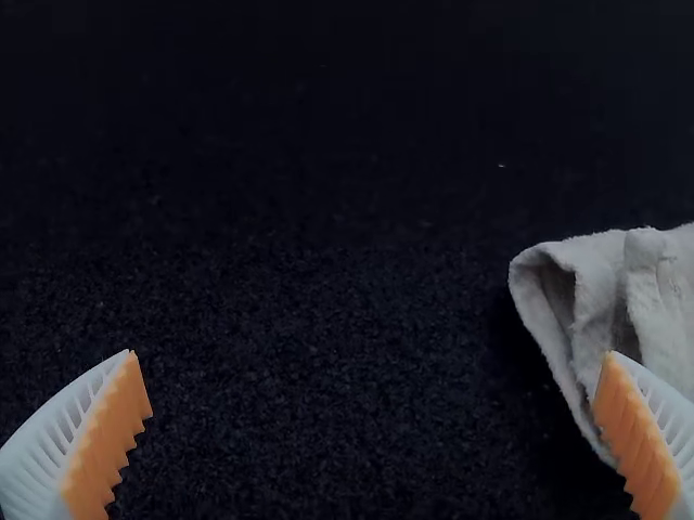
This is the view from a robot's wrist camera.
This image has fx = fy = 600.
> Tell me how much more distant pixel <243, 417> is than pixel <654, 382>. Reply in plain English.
Along the optical axis, pixel <243, 417> is offset behind pixel <654, 382> by 5.9 centimetres.
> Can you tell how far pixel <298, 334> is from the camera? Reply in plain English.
Measured from the camera, pixel <298, 334> is 18.0 centimetres away.
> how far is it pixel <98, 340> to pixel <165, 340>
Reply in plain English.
Straight-line distance, pixel <98, 340> to pixel <165, 340>: 2.2 centimetres.
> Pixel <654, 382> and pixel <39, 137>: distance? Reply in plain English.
Pixel <39, 137> lies at a distance from pixel <654, 382> of about 23.9 centimetres.
